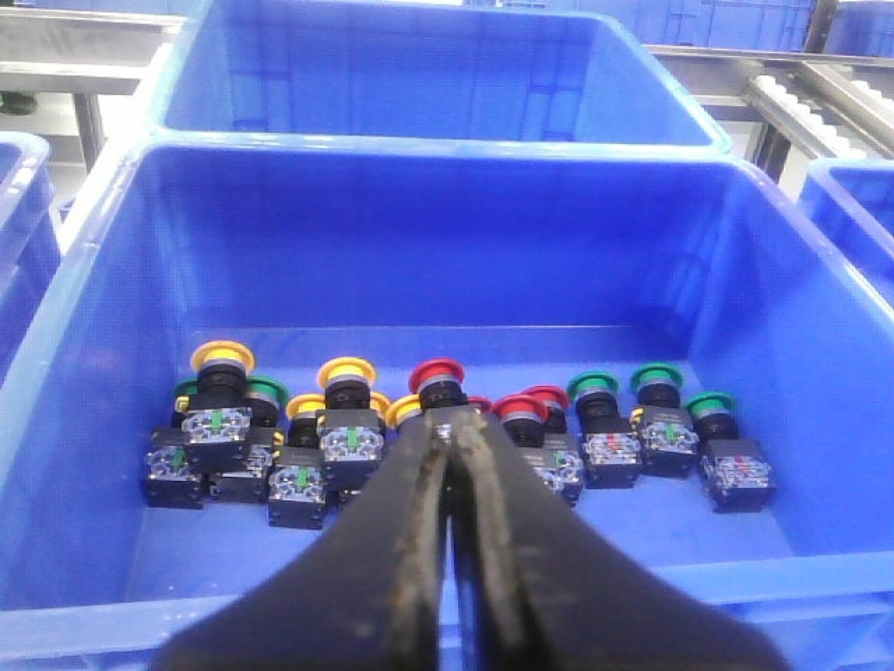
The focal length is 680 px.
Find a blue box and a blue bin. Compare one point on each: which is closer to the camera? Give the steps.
Blue box: at (30, 250), depth ≈ 39.5 cm
Blue bin: at (268, 66), depth ≈ 73.1 cm
Comparison: 39.5 < 73.1
Closer to the camera: blue box
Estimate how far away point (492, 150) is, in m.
0.476
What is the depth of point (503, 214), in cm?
50.0
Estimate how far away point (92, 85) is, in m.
1.019
